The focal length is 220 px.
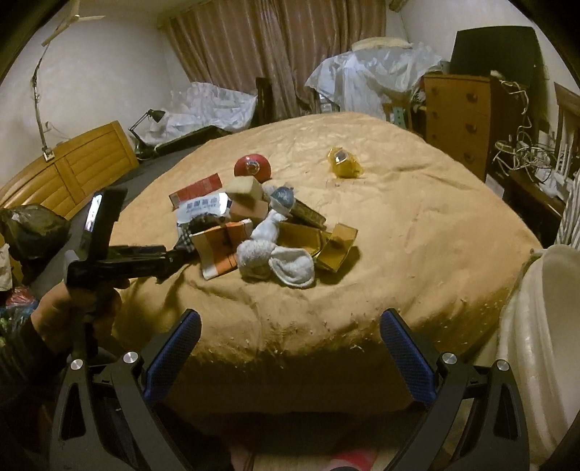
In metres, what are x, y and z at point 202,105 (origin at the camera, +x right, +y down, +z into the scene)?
(-0.874, -1.420, 1.796)

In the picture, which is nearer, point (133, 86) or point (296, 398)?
point (296, 398)

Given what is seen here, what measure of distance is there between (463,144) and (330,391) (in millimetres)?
1437

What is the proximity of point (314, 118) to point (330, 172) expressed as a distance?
0.898 m

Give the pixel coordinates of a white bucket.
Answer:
[544,326]

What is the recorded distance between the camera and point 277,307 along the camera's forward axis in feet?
0.688

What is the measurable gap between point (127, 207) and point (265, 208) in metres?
0.664

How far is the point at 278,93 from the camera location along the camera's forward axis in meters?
2.014

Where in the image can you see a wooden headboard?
(73,170)

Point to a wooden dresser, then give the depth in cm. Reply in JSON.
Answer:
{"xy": [456, 116], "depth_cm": 88.5}

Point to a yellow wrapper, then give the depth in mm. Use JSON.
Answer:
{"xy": [343, 162], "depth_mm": 371}

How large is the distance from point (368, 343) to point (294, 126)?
3.579 feet

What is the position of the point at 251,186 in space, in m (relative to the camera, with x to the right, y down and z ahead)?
(-0.047, -0.076, 0.271)

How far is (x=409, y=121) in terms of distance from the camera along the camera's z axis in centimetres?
152.2

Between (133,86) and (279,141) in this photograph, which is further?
(133,86)

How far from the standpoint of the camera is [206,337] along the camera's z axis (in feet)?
0.699

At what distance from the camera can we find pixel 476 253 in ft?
0.624

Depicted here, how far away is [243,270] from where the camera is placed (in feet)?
0.762

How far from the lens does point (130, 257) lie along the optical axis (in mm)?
199

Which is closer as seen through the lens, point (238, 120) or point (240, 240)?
point (240, 240)

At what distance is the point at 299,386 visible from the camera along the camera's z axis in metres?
0.210
